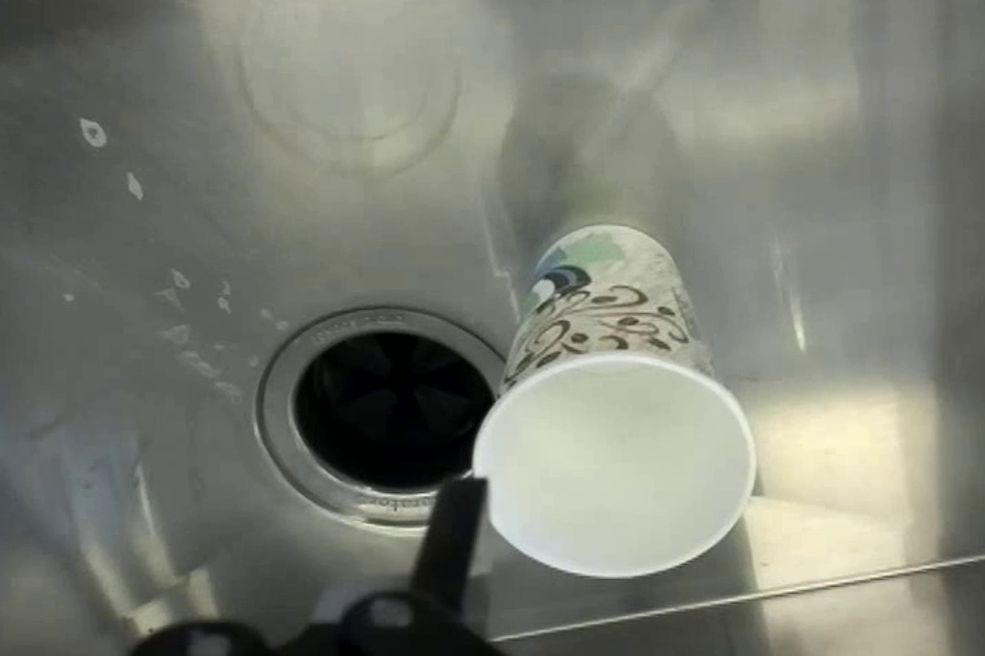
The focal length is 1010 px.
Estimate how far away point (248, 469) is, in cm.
45.2
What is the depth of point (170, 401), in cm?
42.9
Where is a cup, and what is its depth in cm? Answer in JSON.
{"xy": [613, 459], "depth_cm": 32.7}
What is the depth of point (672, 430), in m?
0.318
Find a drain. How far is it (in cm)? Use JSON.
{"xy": [375, 381], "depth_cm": 45.7}
